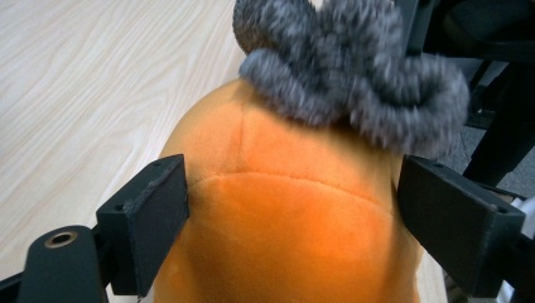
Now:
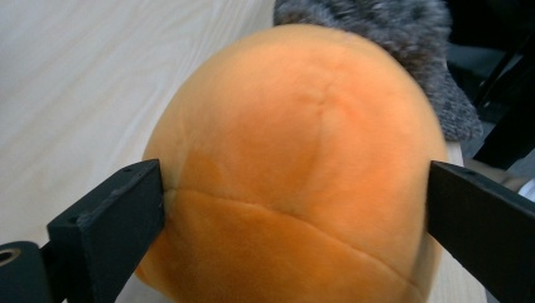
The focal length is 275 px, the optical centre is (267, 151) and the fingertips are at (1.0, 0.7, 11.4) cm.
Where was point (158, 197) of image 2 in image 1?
[101, 292]
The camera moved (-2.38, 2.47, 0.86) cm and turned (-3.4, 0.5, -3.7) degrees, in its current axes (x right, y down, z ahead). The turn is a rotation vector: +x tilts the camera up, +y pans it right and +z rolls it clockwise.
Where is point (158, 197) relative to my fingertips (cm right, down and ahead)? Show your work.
Match in image 1: (101, 292)
Lens distortion: small
Without the rotation = (101, 292) rotated by (3.4, -0.5, 3.7) degrees = (94, 262)
Parallax in y = 262 − 197 = 65 px
Pixels from centre = 262 − 151 = 111 px
Depth = (focal length × move down − pixels from centre × move ahead) ÷ parallax = (275 × 2.47 − 111 × 0.86) ÷ 65 = (679.25 − 95.46) ÷ 65 = 583.79 ÷ 65 = 9.0 cm
Right of the camera = (x − centre x) × depth ÷ focal length = (158 − 267) × 9.0 ÷ 275 = -3.6 cm
Down from the camera = (y − centre y) × depth ÷ focal length = (197 − 151) × 9.0 ÷ 275 = 1.5 cm
From the fingertips = (right, down, depth) − fingertips = (-3.6, 1.5, 9.0) − (1.0, 0.7, 11.4) = (-4.6, 0.8, -2.4) cm
Would the fingertips close on that exact spot? maybe
